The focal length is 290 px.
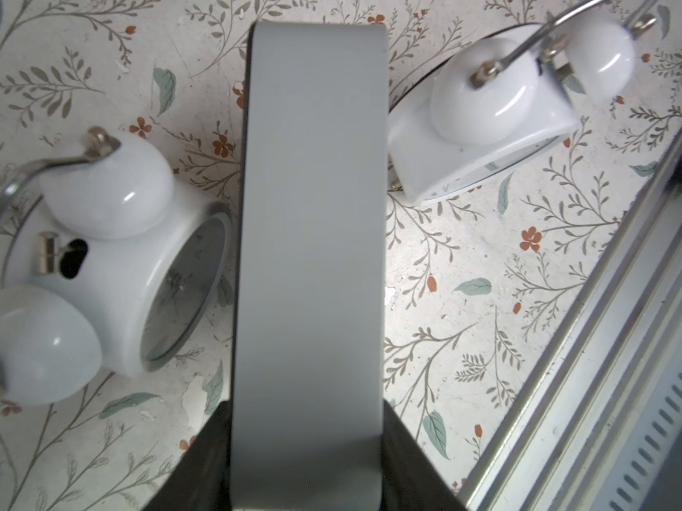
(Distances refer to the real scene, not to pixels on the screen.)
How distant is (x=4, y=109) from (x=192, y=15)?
12.0 cm

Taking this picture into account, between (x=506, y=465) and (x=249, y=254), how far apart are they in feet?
0.810

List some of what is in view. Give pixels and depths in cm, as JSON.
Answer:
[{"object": "grey rectangular clock", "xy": [310, 222], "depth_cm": 7.1}, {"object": "white twin-bell clock", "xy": [98, 283], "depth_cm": 7.5}]

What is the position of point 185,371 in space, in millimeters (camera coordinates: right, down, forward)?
(-95, 65, 164)

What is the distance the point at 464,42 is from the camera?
0.706 ft

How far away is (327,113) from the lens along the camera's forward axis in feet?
0.241

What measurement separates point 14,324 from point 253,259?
66 millimetres

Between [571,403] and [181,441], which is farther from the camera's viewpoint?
[571,403]

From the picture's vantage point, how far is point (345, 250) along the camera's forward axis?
2.79 inches

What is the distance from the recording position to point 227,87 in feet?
0.565

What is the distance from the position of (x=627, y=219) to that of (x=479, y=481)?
0.218 m

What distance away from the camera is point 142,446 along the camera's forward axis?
15.8 cm

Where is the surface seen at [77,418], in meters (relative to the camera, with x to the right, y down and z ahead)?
(-0.152, 0.089, 0.150)

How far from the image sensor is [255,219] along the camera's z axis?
0.234ft

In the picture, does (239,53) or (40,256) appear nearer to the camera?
(40,256)

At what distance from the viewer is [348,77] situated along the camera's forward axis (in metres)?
0.075

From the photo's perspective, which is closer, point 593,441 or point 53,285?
point 53,285

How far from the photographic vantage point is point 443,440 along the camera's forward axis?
0.207 meters
